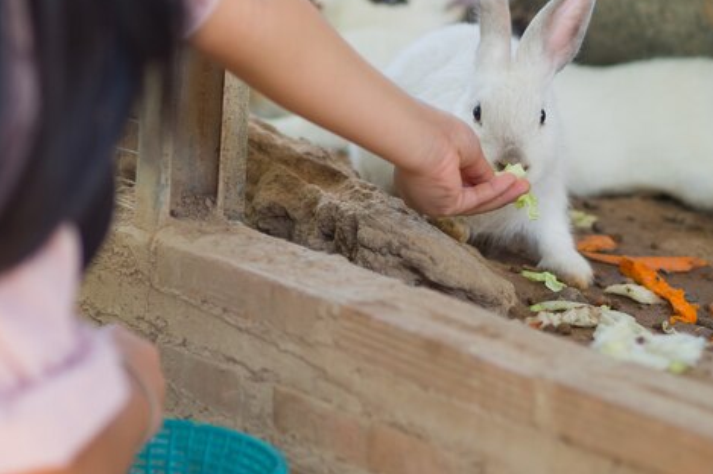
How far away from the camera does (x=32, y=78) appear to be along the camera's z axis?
1493mm

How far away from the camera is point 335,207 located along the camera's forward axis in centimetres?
308

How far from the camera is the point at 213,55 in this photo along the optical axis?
1957 millimetres

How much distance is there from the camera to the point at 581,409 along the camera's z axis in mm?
2022

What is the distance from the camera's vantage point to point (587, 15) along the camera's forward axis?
11.3 ft

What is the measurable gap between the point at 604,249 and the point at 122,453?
2279 millimetres

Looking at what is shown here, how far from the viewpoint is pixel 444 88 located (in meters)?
3.77

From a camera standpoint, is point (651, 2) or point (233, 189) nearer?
point (233, 189)

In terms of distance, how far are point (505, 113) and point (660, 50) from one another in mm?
1700

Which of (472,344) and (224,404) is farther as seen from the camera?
(224,404)

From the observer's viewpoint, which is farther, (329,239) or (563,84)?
(563,84)

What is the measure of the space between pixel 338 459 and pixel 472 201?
503 millimetres

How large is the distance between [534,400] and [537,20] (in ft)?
5.04

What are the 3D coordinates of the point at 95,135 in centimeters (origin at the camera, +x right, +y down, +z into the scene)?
(-27, -11, 151)

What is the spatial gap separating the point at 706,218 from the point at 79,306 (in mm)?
2092

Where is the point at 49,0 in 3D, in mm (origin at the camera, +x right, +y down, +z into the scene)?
(-305, -235, 1444)

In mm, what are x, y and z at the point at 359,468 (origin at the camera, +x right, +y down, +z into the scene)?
(5, 383, 2420)

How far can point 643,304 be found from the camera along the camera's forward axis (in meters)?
3.29

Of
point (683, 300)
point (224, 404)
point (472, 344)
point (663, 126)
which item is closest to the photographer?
point (472, 344)

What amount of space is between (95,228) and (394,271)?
47.0 inches

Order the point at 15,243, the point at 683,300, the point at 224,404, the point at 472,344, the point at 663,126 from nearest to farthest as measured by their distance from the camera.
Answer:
the point at 15,243 < the point at 472,344 < the point at 224,404 < the point at 683,300 < the point at 663,126

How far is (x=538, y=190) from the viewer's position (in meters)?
3.57

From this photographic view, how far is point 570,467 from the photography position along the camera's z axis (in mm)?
2053
